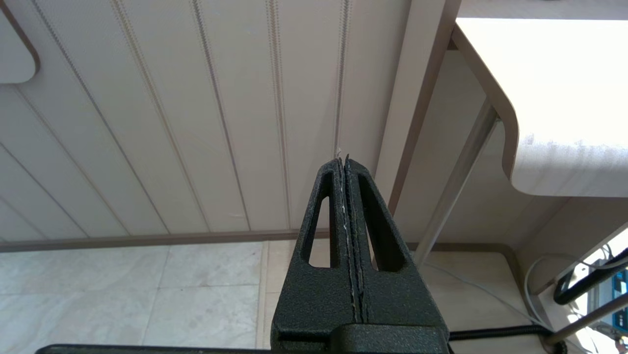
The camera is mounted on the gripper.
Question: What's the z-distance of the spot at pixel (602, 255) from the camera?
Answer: 903 mm.

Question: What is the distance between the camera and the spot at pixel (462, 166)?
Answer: Approximately 444 mm.

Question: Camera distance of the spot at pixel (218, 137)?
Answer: Looks like 723 mm.

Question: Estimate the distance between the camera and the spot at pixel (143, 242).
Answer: Its depth is about 1064 mm.

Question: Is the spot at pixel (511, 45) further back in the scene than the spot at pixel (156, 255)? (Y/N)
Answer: N.

